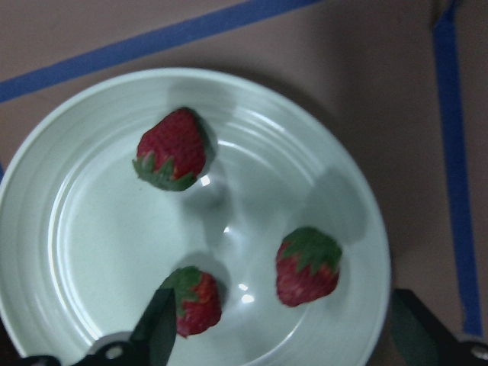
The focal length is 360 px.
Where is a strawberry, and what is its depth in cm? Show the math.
Location: (309, 255)
Endpoints: (308, 227), (308, 301)
Size in the image = 301 - 227 = 74 px
Actual size: about 3.5 cm
Distance = focal length * actual size / size in the image = 360 * 3.5 / 74 = 17.0 cm
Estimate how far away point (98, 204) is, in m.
0.187
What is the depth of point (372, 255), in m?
0.167
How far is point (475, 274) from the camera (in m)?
0.185
